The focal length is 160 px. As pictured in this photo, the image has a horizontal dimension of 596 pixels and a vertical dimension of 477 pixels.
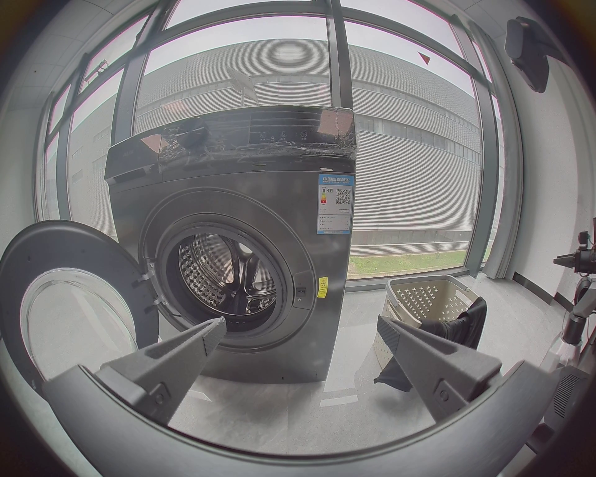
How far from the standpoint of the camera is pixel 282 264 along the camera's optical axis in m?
0.32

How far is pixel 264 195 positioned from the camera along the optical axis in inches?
10.69

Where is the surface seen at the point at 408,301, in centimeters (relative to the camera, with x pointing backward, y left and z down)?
(-59.8, -48.8, 27.7)

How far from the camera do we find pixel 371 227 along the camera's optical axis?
1.00 m

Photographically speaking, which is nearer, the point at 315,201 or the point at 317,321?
the point at 315,201

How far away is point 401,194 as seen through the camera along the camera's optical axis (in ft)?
3.06

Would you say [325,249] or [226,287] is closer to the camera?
[325,249]

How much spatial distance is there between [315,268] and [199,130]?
13.49 inches

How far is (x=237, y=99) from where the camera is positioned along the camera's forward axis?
71.4 centimetres

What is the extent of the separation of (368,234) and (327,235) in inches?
32.62

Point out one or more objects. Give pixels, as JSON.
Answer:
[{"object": "clear glass window", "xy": [68, 292]}]

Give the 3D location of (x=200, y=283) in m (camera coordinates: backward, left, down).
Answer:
(-0.446, 0.304, 0.142)

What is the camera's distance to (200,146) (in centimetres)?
23.1

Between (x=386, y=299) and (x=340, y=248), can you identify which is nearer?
(x=340, y=248)

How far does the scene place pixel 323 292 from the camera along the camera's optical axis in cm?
34.1

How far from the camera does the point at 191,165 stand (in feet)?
0.79

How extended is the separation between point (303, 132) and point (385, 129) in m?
0.91

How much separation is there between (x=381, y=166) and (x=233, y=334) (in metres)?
1.10
